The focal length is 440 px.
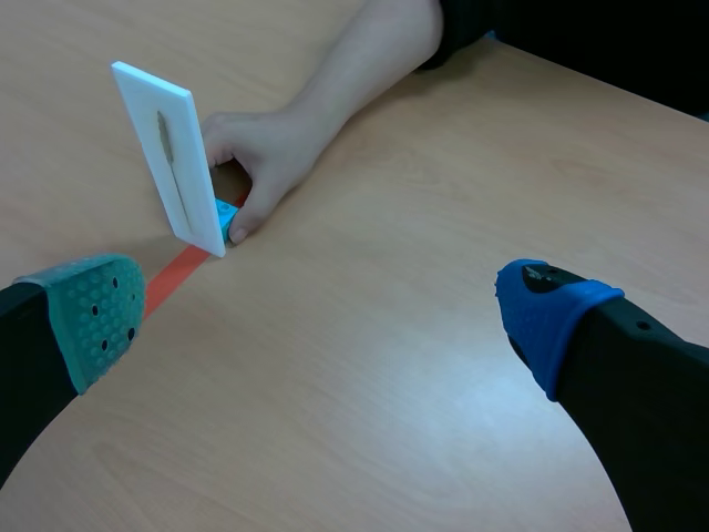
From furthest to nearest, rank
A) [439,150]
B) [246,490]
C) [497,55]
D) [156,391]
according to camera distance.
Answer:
[497,55]
[439,150]
[156,391]
[246,490]

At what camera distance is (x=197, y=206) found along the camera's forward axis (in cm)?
30.8

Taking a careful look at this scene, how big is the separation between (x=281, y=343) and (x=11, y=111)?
0.36 metres

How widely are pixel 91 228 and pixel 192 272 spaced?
9.6cm

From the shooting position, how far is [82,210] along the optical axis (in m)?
0.36

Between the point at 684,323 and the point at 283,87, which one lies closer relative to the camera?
the point at 684,323

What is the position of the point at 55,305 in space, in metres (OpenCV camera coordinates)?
(-0.057, 0.008, 0.079)

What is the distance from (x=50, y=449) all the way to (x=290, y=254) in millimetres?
205

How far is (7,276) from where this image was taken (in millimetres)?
321

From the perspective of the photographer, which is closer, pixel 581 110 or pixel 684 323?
pixel 684 323

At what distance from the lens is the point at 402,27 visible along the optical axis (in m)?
0.40

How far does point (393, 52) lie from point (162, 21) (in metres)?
0.32

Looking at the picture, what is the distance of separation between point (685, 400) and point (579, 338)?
2.4 cm

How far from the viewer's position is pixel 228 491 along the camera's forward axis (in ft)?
0.86

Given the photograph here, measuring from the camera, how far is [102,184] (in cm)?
37.8

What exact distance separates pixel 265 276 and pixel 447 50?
0.30m

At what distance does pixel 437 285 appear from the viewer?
14.11 inches

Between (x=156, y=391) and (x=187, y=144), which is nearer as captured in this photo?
(x=187, y=144)

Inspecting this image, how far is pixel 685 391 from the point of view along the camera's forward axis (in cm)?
6.2

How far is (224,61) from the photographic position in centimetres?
49.3

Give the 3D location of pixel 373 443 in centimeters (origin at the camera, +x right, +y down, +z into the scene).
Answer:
(0.8, 11.9, 28.5)

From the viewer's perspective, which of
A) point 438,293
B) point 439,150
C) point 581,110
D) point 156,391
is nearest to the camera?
point 156,391

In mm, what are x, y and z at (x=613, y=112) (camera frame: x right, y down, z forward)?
(304, -183, 517)
